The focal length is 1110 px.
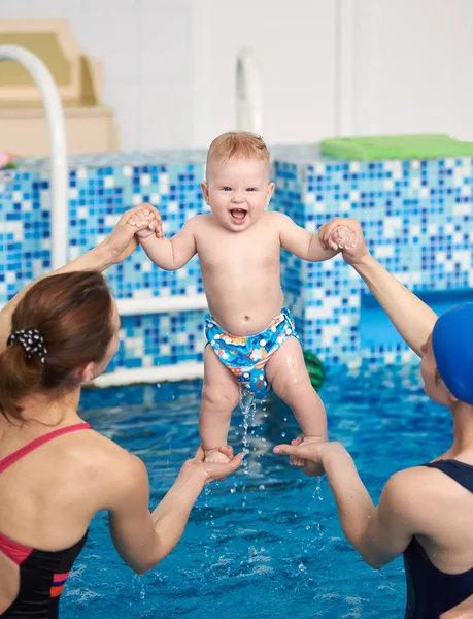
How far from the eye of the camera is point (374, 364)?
23.7ft

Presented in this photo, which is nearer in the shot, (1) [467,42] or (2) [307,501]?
(2) [307,501]

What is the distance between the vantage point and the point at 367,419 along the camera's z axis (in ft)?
20.5

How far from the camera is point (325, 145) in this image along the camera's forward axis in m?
7.30

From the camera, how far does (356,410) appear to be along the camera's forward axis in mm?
6387

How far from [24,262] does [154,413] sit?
121 centimetres

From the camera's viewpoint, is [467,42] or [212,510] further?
[467,42]

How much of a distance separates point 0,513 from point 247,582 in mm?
1807

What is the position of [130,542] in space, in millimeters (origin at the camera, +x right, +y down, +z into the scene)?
(-289, 632, 3018)

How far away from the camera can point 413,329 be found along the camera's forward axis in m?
3.38

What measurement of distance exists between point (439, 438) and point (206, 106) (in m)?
5.44

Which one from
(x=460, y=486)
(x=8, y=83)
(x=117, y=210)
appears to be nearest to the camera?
(x=460, y=486)

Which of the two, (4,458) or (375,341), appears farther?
(375,341)

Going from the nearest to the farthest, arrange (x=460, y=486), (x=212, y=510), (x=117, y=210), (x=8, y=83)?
1. (x=460, y=486)
2. (x=212, y=510)
3. (x=117, y=210)
4. (x=8, y=83)

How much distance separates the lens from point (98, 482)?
9.27ft

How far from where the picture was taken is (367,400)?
6.54 meters

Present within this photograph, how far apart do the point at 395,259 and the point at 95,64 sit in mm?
4107

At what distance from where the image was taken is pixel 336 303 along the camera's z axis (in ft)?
23.1

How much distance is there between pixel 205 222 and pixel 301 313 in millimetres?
3130

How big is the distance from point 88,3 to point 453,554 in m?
8.22

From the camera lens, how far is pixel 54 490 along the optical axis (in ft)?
9.23

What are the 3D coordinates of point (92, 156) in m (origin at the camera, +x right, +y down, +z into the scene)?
(-0.93, -0.99, 7.14)

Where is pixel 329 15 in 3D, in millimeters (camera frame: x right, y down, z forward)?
(882, -2788, 10547)
